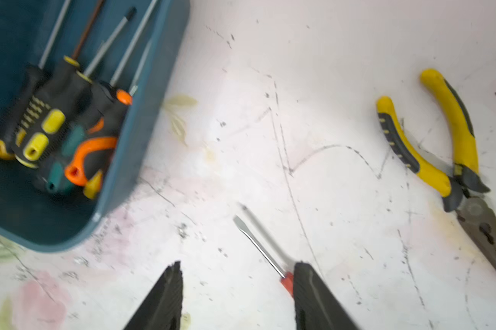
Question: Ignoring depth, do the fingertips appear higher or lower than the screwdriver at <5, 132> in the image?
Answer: Lower.

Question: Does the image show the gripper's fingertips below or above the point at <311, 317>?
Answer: Above.

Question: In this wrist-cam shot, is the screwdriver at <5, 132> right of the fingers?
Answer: No.

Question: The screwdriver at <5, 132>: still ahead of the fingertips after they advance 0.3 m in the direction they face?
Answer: No.

